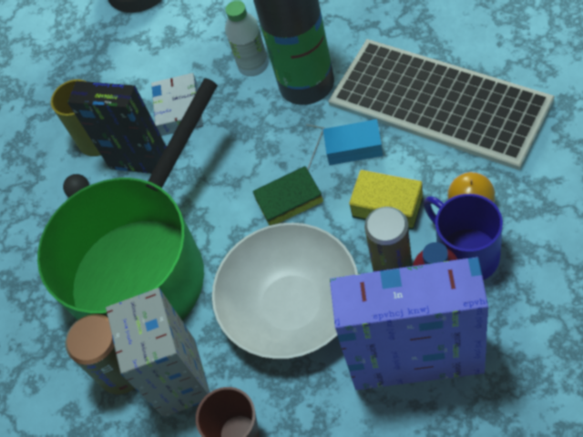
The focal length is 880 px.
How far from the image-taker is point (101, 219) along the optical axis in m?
1.26

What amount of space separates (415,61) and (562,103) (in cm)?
22.3

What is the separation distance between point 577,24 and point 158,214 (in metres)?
0.69

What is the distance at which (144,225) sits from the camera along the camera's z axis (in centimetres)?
128.6

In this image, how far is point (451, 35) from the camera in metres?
1.37

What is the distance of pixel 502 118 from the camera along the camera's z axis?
4.125 feet

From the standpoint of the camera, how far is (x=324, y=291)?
1184 mm

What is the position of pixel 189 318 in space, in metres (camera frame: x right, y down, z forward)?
(-0.140, 0.136, 1.204)

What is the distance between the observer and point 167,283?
1115mm

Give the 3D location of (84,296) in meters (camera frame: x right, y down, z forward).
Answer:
(-0.293, 0.110, 1.244)

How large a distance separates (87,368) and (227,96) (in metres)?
0.51

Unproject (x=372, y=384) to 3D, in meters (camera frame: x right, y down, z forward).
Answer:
(0.100, 0.207, 1.101)

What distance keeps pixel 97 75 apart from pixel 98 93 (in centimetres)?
26.4

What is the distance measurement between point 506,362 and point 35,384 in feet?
2.04

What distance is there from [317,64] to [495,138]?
0.28 metres

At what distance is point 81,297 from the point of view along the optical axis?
1244mm

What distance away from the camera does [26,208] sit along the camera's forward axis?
4.402 feet

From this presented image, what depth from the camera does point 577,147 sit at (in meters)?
1.23
